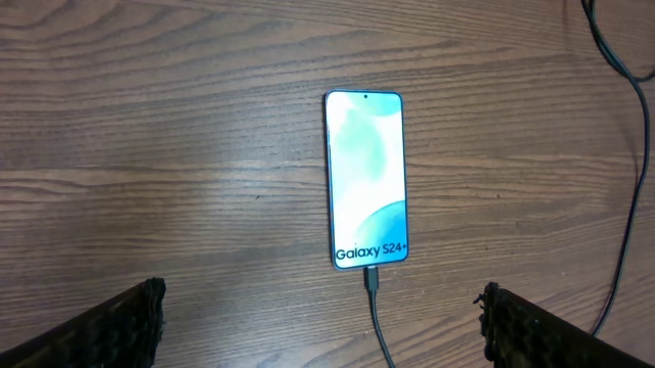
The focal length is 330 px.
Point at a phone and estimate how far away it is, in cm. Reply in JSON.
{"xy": [366, 178], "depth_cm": 29.8}
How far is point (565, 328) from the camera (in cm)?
6.8
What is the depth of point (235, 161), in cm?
26.9
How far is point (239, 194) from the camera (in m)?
0.270
